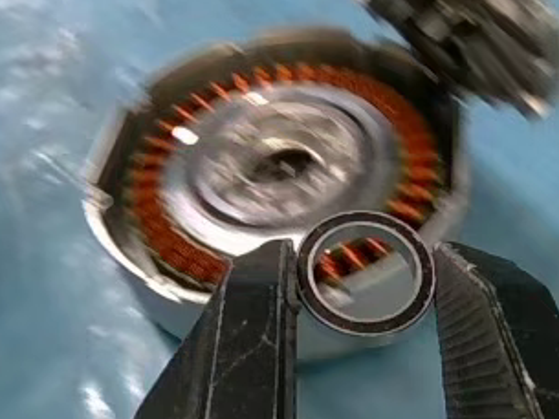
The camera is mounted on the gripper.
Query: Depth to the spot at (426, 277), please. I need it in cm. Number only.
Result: 10.1
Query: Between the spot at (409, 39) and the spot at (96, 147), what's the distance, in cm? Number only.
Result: 11.2
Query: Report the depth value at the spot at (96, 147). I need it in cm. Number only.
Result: 23.9
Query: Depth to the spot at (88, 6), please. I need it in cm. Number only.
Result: 29.6
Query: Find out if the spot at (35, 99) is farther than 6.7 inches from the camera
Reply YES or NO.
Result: YES
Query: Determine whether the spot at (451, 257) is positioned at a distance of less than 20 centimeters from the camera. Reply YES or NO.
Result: YES
